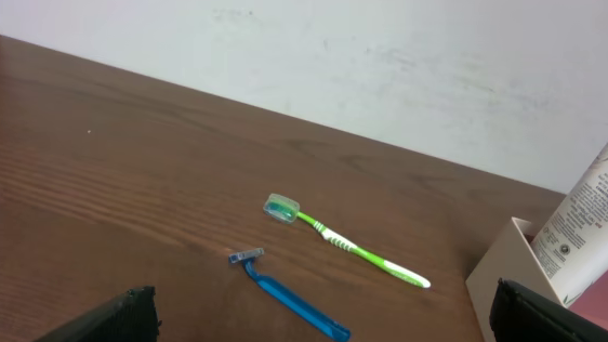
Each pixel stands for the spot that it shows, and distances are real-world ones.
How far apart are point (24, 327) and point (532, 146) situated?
0.702 meters

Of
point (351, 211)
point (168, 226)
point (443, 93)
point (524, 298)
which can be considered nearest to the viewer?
point (524, 298)

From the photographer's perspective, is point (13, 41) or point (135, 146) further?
point (13, 41)

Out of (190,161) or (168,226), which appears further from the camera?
(190,161)

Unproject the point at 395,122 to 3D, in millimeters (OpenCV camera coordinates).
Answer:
(158, -83, 601)

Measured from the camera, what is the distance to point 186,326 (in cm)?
25.4

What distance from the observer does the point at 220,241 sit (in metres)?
0.330

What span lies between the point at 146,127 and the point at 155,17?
20.1 centimetres

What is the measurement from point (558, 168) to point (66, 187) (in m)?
0.738

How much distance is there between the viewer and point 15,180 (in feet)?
1.092

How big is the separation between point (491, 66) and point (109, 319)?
601 mm

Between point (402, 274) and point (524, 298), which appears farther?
point (402, 274)

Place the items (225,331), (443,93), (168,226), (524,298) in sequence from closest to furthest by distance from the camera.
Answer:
(524,298), (225,331), (168,226), (443,93)

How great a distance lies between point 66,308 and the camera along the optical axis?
9.60 inches

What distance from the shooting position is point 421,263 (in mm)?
374

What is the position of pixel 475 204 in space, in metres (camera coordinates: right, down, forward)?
(0.257, 0.049, 0.515)

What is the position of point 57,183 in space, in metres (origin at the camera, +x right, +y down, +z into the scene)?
(-0.236, 0.012, 0.343)

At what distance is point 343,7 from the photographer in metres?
0.518

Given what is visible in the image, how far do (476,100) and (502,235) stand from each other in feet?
1.073

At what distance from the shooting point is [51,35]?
1.924ft

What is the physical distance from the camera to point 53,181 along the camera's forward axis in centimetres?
34.3

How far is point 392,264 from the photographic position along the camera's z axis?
0.344 meters

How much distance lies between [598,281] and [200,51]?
60.3 centimetres
